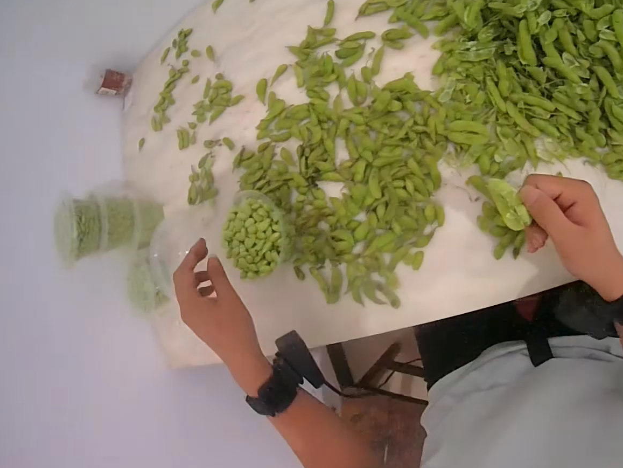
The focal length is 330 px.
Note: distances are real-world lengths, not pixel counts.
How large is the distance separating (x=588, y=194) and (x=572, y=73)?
145 millimetres

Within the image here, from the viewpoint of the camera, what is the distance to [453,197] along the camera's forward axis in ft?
1.12

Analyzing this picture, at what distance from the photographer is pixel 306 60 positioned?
415 millimetres

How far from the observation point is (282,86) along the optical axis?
0.44 metres

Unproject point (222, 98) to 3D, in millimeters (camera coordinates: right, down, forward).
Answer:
(-155, -218, 500)

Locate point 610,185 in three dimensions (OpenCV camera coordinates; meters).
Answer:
(0.312, -0.062, 0.244)

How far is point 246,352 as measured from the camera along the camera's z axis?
331 mm

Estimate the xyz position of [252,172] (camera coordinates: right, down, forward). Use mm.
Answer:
(-86, -86, 460)

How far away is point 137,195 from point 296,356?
48.3 centimetres

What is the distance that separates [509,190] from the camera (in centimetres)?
22.1

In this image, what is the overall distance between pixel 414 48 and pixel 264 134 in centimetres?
23.1

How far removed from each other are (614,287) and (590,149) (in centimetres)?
15.5

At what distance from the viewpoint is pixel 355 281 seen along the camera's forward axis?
387mm

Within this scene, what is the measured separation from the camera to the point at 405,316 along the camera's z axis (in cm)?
36.0

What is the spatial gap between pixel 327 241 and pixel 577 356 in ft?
1.19

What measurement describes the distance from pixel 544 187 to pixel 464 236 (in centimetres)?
13.4

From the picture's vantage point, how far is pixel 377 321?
377 millimetres

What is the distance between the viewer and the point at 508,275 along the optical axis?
30.4 centimetres
